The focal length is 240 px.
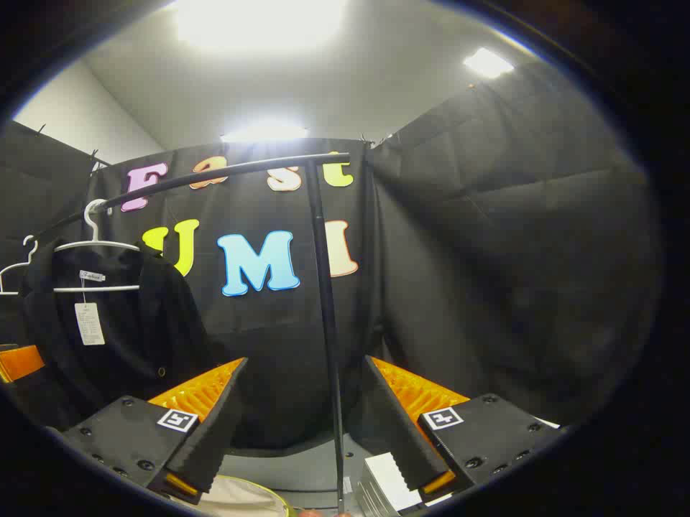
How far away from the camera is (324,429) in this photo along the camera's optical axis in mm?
933

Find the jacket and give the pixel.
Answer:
[118, 337]

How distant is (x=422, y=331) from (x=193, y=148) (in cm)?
158.7

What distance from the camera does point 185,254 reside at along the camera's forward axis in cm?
84.0

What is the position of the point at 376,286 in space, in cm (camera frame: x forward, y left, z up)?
(117.1, -16.4, -16.5)

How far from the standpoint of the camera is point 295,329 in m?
0.946

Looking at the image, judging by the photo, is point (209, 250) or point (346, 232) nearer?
point (209, 250)

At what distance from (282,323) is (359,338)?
41.6 cm

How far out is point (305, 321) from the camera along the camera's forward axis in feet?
3.261

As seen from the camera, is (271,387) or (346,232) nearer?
(271,387)

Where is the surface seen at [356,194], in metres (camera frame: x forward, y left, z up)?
(1.226, -0.074, 0.402)

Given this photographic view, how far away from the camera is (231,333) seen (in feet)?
2.690

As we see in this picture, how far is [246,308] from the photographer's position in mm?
886

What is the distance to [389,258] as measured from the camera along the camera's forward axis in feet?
3.732

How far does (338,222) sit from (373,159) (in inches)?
20.72

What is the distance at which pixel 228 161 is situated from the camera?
3.226ft

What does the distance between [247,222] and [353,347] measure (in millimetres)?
869

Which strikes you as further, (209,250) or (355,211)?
(355,211)
